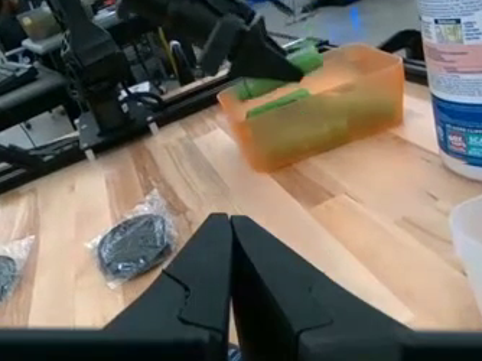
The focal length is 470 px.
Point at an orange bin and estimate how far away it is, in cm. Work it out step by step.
Pixel: (349, 109)
Opposite edges: (234, 134), (403, 73)
Size in pixels = √((403 − 234)² + (134 − 73)²) = 180 px
Real size ≈ 18.2 cm
Depth = focal length × real size / size in pixels = 470 × 18.2 / 180 = 47.5 cm
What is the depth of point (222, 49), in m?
0.426
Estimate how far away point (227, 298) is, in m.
0.067
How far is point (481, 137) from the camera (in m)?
0.347
